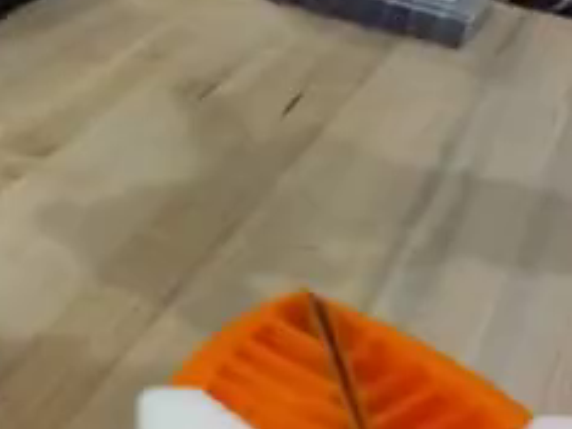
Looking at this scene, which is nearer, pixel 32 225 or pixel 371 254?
pixel 32 225

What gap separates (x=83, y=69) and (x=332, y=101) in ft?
0.628

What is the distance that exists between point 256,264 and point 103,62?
0.277m

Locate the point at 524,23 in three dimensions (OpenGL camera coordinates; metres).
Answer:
(0.215, 0.175, -0.911)

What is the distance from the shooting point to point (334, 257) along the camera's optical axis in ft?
1.722

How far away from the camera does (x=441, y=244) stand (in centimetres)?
55.4

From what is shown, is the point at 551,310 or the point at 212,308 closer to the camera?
the point at 212,308

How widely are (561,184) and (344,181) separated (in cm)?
14.9

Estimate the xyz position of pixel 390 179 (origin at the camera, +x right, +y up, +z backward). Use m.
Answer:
(0.066, 0.022, -0.615)

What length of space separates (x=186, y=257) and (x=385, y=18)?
41.9cm

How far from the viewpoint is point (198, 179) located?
57.4cm

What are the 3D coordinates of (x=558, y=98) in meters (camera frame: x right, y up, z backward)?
(0.207, 0.088, -0.767)

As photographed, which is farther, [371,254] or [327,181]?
[327,181]

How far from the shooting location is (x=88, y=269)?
473 millimetres

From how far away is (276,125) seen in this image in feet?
2.150

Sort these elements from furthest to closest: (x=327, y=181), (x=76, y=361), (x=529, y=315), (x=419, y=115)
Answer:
(x=419, y=115) → (x=327, y=181) → (x=529, y=315) → (x=76, y=361)

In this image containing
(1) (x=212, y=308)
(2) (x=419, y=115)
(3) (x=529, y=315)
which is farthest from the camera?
(2) (x=419, y=115)

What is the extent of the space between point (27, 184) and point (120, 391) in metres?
0.188

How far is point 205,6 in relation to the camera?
2.736 ft

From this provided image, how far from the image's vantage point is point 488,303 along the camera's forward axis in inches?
20.13

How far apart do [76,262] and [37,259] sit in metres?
0.022

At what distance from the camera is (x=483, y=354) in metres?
0.473

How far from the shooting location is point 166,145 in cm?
60.5
